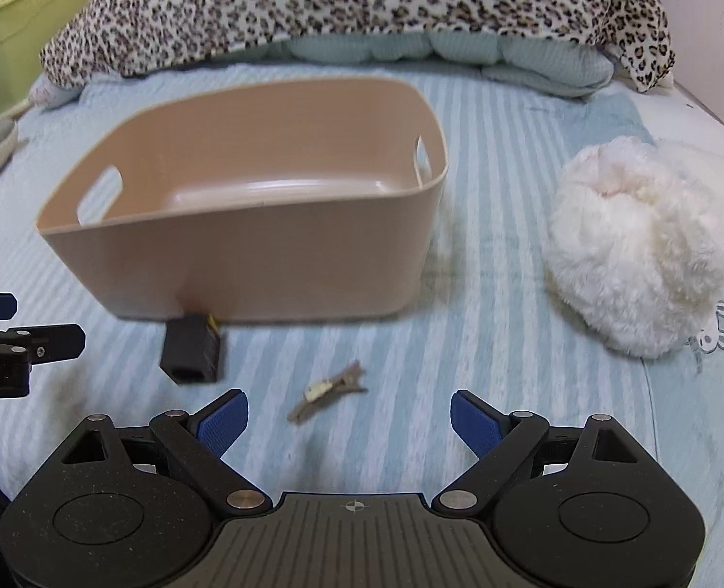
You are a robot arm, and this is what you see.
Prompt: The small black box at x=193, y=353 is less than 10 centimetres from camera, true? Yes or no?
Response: no

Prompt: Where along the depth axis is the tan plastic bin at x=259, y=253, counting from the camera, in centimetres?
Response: 19.0 centimetres

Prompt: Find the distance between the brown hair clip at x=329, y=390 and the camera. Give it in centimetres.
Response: 22.6 centimetres

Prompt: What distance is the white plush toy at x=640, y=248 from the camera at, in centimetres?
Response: 20.2 centimetres

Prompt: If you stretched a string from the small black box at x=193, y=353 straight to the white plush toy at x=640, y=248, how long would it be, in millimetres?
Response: 320 millimetres

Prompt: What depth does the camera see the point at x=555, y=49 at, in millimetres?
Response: 473 millimetres

